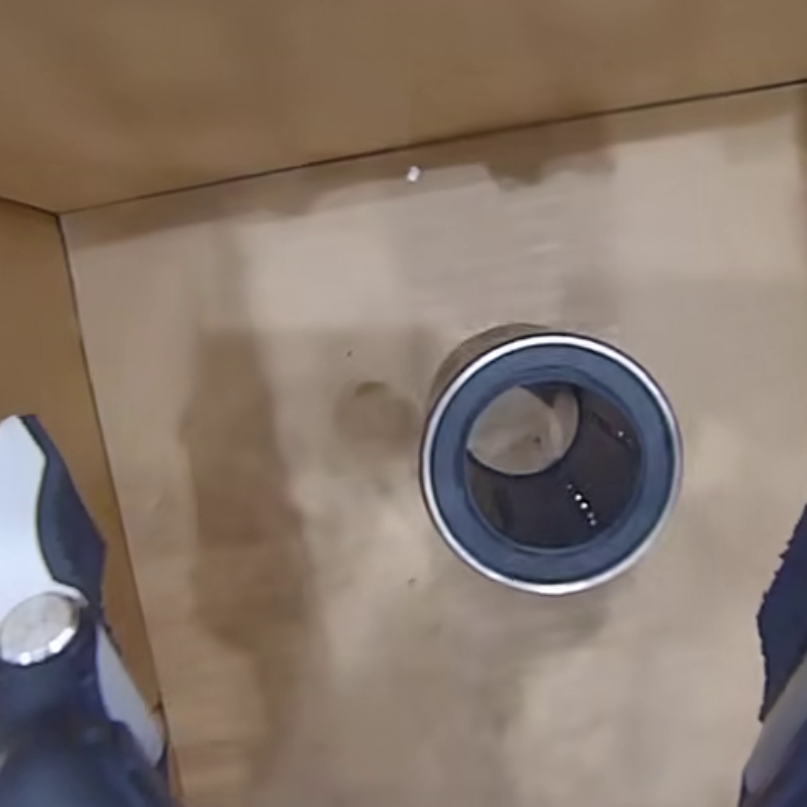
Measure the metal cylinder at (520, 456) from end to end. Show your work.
Actual size ≈ 5.1 cm
Edges: (423, 436), (678, 489)
Size in pixels = sqrt((678 - 423)^2 + (489 - 436)^2) = 260 px
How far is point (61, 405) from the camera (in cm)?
19.7
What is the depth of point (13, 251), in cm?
18.7
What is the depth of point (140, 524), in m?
0.217
